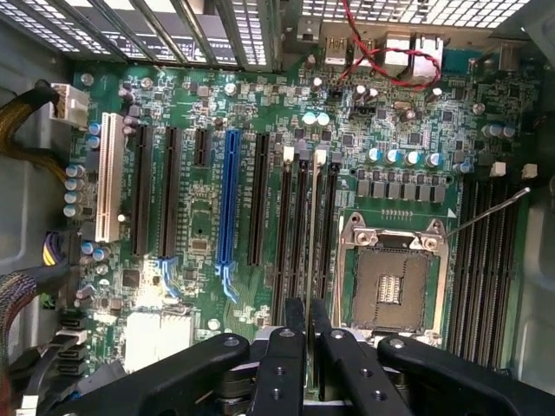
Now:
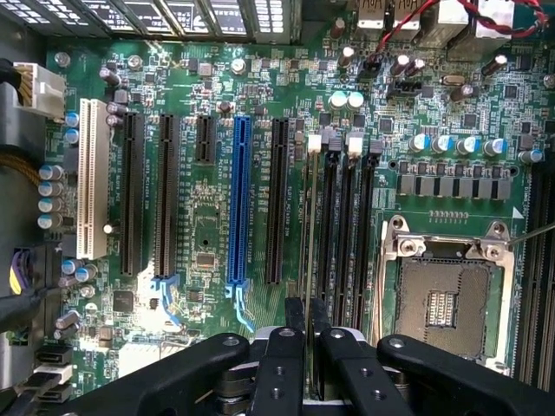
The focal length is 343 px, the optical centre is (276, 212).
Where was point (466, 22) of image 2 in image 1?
[406, 63]
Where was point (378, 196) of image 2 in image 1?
[340, 196]
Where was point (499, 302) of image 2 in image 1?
[436, 284]
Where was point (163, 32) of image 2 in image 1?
[170, 60]
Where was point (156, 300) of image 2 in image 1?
[158, 277]
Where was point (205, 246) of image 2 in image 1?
[199, 234]
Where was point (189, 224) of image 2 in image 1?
[187, 216]
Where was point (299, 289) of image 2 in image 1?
[275, 271]
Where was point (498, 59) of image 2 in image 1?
[434, 91]
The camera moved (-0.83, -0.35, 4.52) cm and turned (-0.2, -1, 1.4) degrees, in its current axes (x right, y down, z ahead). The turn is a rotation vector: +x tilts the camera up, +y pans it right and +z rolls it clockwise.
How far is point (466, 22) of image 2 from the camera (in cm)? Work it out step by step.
Same point in image 1: (406, 63)
Lens distortion: small
With the camera's turn undone = (406, 63) rotated by (0.2, 1, -1.4) degrees = (409, 57)
Disparity in x = 409 - 466 = -57 px
Pixels from centre = 409 - 276 = 133 px
Depth = (focal length * move right - pixels from centre * move ahead) / disparity = (343 * (-0.83) - 133 * 4.52) / (-57) = (-284.69 - 601.16) / (-57) = -885.85 / (-57) = 15.5 cm
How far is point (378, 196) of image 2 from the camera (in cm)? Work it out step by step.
Same point in image 1: (340, 196)
Lens distortion: small
With the camera's turn undone = (340, 196) rotated by (0.2, 1, -1.4) degrees = (346, 193)
Disparity in x = 346 - 378 = -32 px
Pixels from centre = 346 - 276 = 70 px
Depth = (focal length * move right - pixels from centre * move ahead) / disparity = (343 * (-0.83) - 70 * 4.52) / (-32) = (-284.69 - 316.4) / (-32) = -601.09 / (-32) = 18.8 cm
